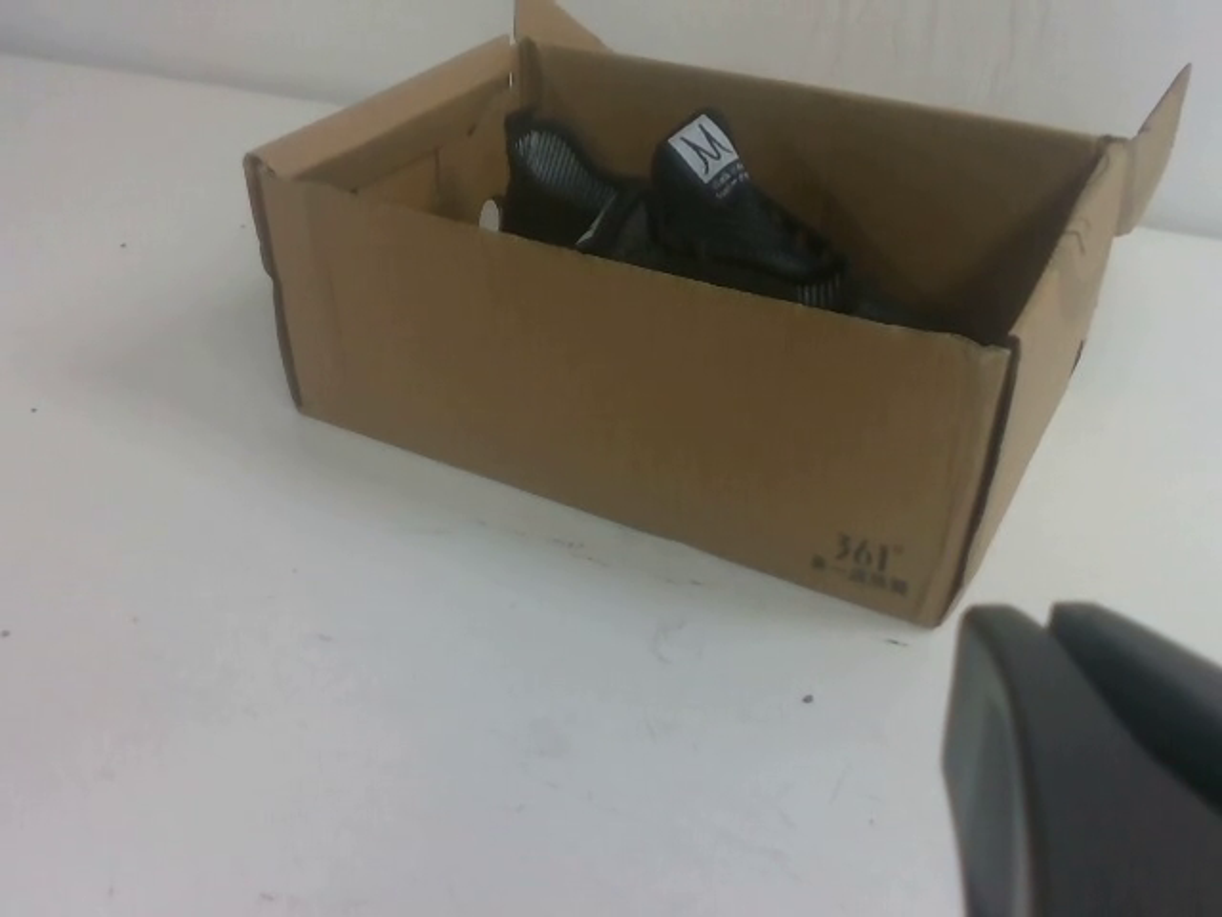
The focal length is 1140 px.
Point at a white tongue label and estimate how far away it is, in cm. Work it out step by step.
Position in the image: (701, 142)
Edge pixels: (687, 126), (723, 171)
Span in pixels = sqrt((723 - 687)^2 + (171 - 126)^2) = 58 px
True span: about 2.7 cm
Depth = focal length * true span / span in pixels = 1140 * 2.7 / 58 = 53.1 cm
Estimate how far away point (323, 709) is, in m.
0.401
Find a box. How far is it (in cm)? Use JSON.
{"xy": [833, 453], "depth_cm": 41.9}
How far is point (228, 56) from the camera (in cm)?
95.4
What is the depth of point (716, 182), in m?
0.536
